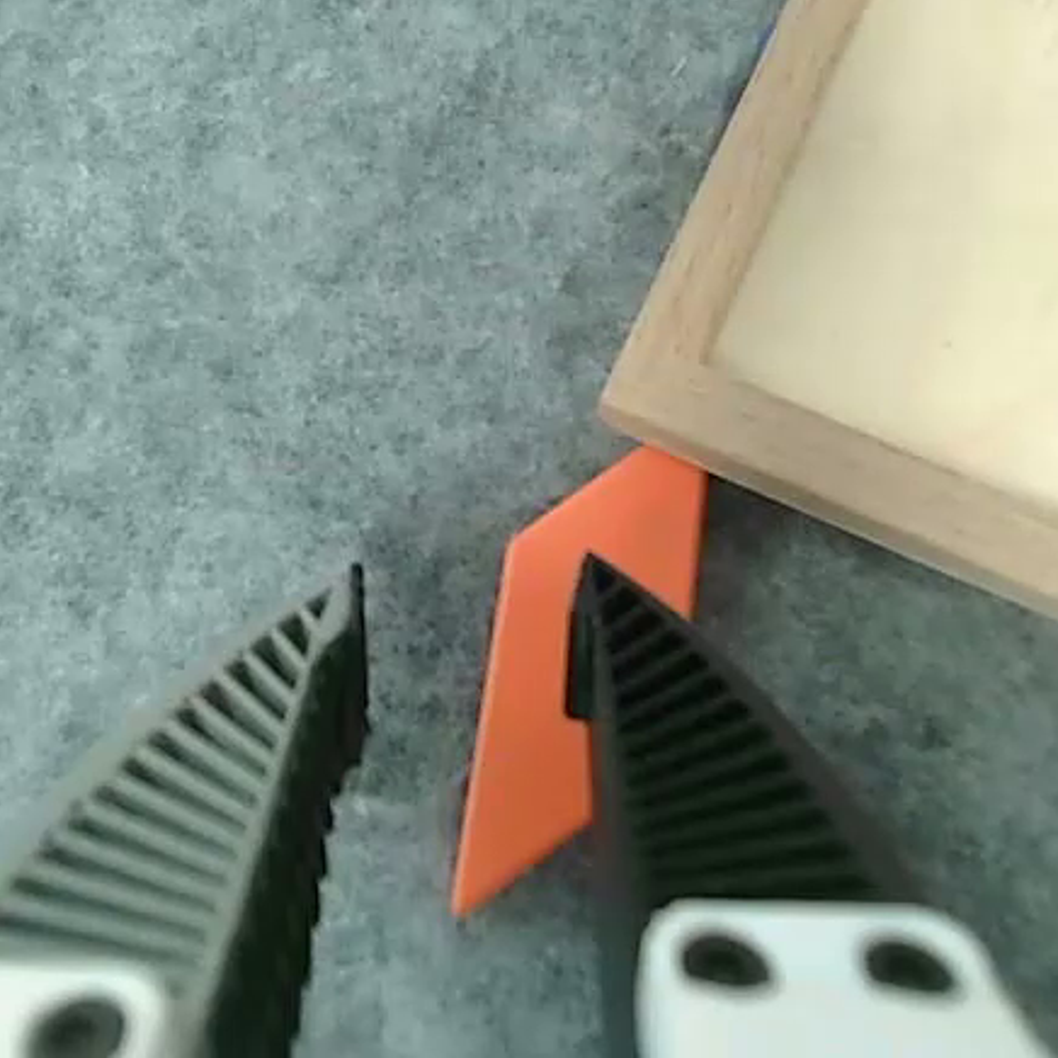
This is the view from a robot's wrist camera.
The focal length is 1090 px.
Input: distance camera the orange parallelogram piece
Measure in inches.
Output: Approximately 5.4 inches.
